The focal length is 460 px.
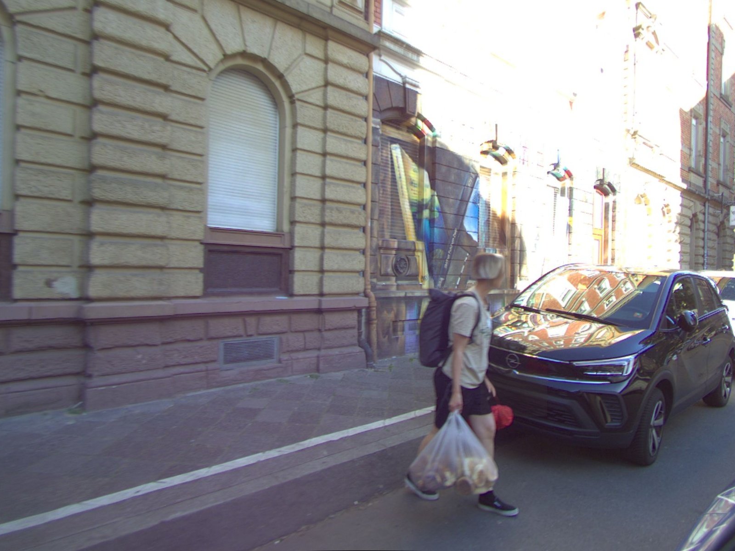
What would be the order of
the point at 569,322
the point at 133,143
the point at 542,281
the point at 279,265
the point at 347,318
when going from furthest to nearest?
1. the point at 347,318
2. the point at 279,265
3. the point at 542,281
4. the point at 133,143
5. the point at 569,322

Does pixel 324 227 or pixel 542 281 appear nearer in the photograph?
pixel 542 281

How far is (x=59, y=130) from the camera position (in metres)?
4.33

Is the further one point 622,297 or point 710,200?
point 710,200

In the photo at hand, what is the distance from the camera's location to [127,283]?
178 inches

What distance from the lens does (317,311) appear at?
6.15 m

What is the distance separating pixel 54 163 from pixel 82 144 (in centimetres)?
31

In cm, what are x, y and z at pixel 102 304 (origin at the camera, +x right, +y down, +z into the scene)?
(-255, 27, 437)

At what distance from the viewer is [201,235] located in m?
5.20

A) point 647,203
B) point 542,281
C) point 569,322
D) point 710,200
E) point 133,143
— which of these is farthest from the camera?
point 710,200

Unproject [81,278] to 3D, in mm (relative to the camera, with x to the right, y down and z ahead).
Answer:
(-2796, 27, 4453)

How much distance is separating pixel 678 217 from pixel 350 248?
15.3 m

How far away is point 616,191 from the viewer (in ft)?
43.3

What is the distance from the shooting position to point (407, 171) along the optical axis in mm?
7838

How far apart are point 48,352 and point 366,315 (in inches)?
154

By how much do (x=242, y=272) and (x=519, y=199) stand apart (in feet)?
21.2

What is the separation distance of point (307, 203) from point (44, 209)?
2.84 m

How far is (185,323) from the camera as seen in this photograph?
4.98 meters

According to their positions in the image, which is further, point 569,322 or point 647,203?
point 647,203

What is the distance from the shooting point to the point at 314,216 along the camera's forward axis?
6.05m

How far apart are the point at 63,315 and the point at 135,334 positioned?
65cm

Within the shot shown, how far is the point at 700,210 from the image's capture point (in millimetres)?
18281

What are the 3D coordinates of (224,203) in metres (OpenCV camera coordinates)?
(-1.76, -0.85, 5.60)
